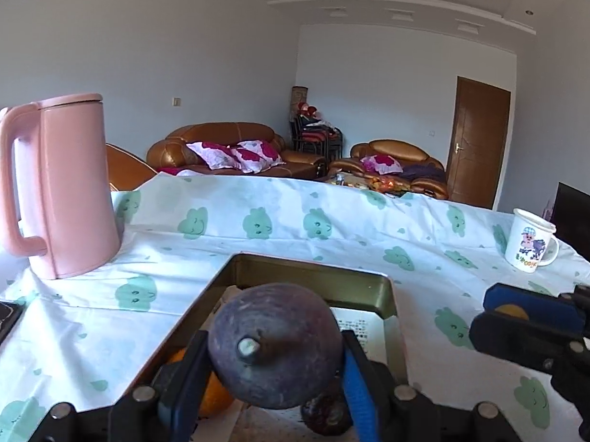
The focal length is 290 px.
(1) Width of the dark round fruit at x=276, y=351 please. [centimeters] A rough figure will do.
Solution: It's about 5 cm across.
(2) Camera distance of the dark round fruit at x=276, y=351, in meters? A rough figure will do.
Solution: Roughly 0.09 m.
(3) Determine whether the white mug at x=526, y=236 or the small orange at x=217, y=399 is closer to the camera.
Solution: The small orange is closest.
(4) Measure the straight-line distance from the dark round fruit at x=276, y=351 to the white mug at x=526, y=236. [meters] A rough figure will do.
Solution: approx 0.53 m
